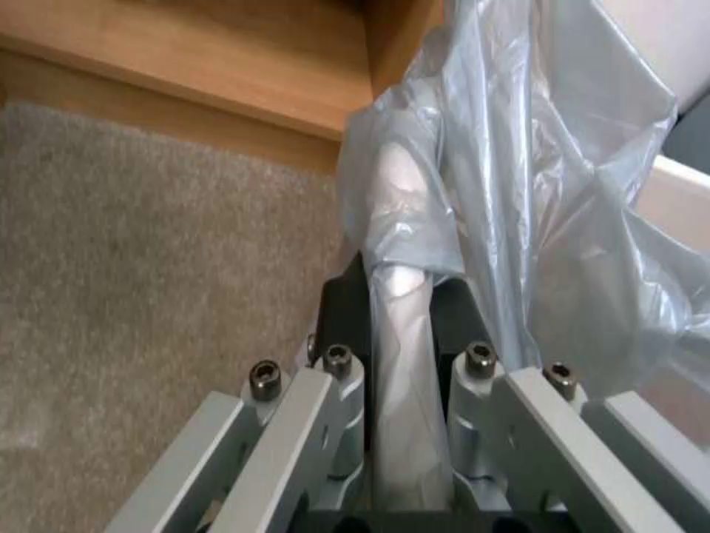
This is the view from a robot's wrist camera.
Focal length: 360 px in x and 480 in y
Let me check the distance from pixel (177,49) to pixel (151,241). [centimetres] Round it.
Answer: 15 centimetres
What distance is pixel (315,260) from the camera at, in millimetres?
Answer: 406 millimetres
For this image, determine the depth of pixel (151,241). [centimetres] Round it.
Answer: 35 centimetres
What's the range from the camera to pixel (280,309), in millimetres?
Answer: 371 millimetres
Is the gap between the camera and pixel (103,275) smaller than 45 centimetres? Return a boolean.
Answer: true
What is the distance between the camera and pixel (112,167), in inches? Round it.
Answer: 14 inches
